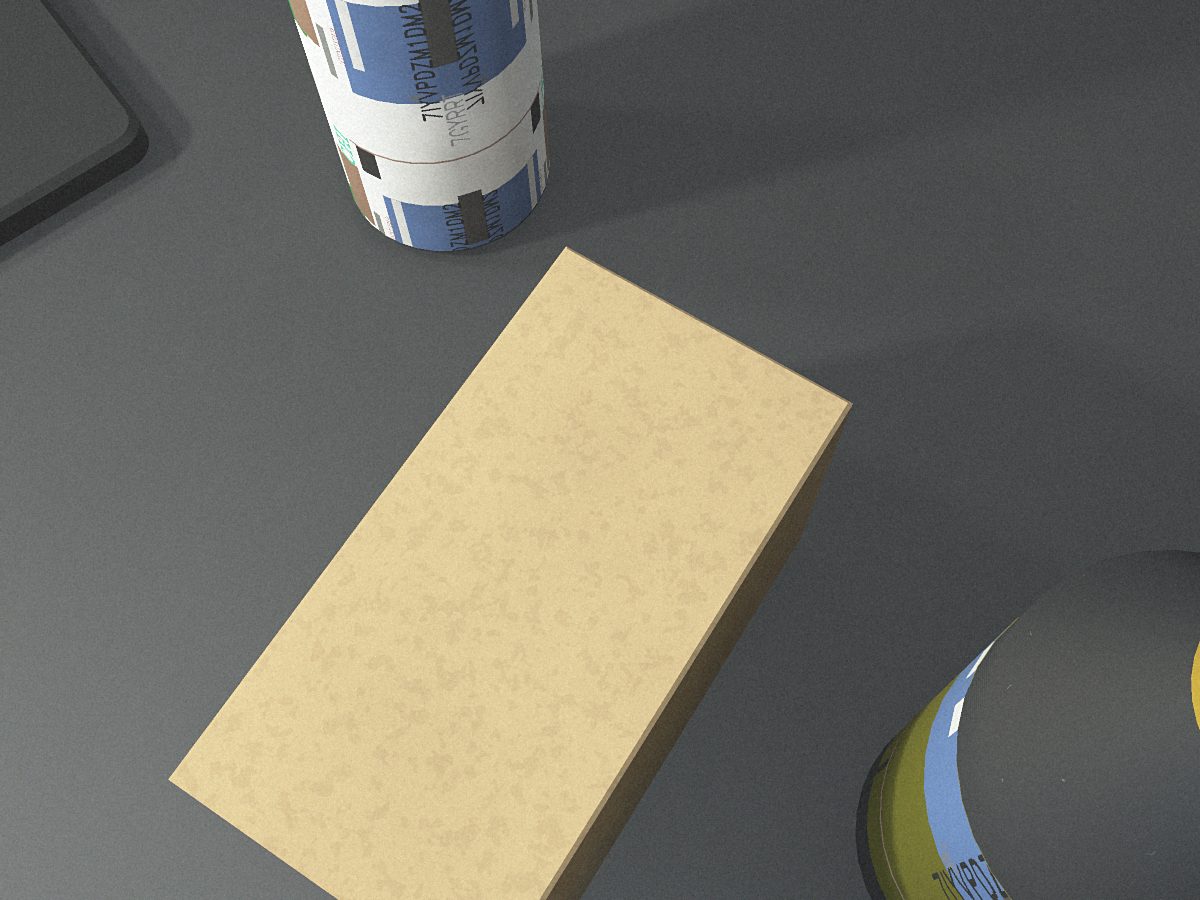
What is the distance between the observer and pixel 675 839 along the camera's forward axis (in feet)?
0.938

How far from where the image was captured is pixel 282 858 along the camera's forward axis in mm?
211

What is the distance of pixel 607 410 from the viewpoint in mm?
240

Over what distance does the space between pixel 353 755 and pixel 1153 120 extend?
274mm

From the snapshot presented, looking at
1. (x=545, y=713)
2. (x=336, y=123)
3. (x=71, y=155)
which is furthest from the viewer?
(x=71, y=155)

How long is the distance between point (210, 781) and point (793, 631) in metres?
0.140

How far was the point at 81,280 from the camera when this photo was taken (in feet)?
1.121

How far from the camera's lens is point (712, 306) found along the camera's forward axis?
1.103ft

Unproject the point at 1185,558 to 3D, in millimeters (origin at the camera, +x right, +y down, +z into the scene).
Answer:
(84, 16, 190)

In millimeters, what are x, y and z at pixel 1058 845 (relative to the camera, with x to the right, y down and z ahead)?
(61, 52, 174)

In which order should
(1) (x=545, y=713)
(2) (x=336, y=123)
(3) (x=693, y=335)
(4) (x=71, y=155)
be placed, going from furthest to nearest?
(4) (x=71, y=155)
(2) (x=336, y=123)
(3) (x=693, y=335)
(1) (x=545, y=713)

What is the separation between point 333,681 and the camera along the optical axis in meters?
0.221

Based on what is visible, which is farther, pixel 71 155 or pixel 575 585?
pixel 71 155

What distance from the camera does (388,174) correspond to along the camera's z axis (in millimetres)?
310

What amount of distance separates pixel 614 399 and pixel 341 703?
0.235 ft

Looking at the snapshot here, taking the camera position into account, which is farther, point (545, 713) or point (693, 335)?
point (693, 335)

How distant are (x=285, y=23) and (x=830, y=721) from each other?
24.2 centimetres

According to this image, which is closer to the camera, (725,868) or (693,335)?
(693,335)

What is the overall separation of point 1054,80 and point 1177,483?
11.9 cm

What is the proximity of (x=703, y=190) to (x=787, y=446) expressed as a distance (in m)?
0.132

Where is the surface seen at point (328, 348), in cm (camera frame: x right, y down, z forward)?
(-6.8, -2.6, 33.3)

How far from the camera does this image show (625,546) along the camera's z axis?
0.753ft

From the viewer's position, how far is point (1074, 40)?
367 mm
